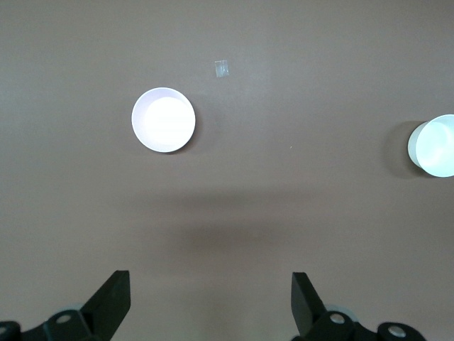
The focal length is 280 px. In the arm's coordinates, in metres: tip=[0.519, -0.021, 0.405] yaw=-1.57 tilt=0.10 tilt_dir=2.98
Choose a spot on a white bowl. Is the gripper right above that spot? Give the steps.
White bowl: at (163, 118)
Going straight down, the gripper lands at: (227, 166)
Offset right in the image ≈ -0.126 m
Offset up in the image ≈ 0.099 m
Image right, in the arm's axes = (cos(yaw), sin(yaw)) = (cos(-1.57), sin(-1.57)) = (0.001, -1.000)
Image up, in the arm's axes = (-sin(yaw), cos(yaw)) = (1.000, 0.001)
Move = offset right * image right + offset up * image up = -0.126 * (0.001, -1.000) + 0.099 * (1.000, 0.001) = (0.099, 0.126) m
New position = tip + move = (0.519, -0.021) + (0.099, 0.126) = (0.618, 0.105) m
Length of the move = sqrt(0.099^2 + 0.126^2) = 0.160 m
Lined up (within 0.02 m)? 0.160 >= 0.02, so no
